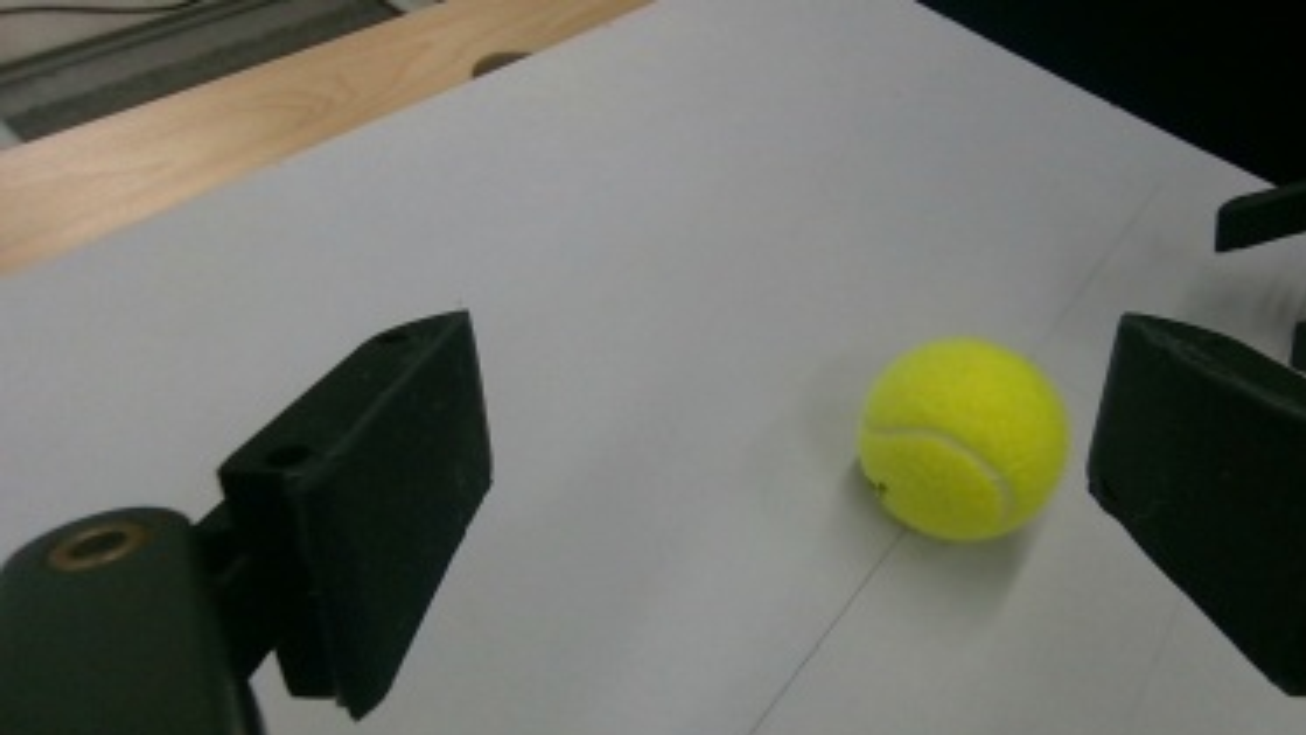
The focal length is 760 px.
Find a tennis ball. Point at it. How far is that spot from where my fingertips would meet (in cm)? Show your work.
Where the fingertips would meet: pixel (775, 387), depth ≈ 10.8 cm
Tennis ball: pixel (961, 446), depth ≈ 22.5 cm
Forward = object depth − fingertip depth = 22.5 − 10.8 = 11.7 cm
Right of the fingertips ≈ 6.0 cm
Down from the fingertips ≈ 1.2 cm
Straight-line distance = √(forward² + right² + down²) = √(11.7² + 6.0² + 1.2²) = 13.2 cm
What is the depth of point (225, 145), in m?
0.361
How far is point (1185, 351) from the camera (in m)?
0.085
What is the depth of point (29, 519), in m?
0.222
